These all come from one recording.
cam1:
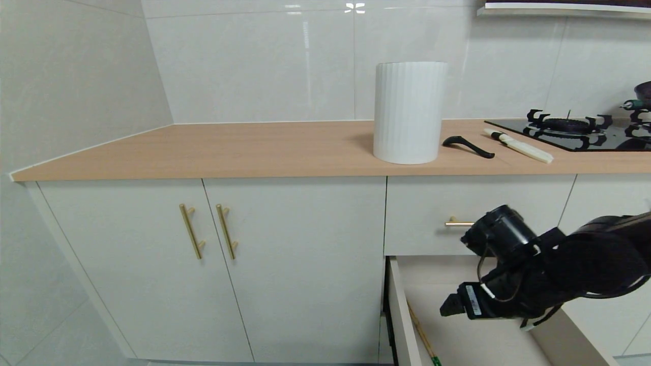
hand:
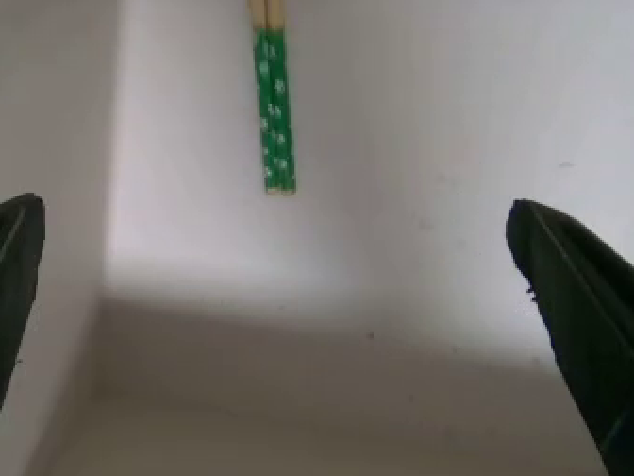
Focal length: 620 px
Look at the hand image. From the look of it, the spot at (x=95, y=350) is 0.304 metres from the camera.
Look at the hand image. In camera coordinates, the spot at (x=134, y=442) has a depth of 0.288 metres.
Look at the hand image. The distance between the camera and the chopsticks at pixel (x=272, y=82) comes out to 0.275 metres.
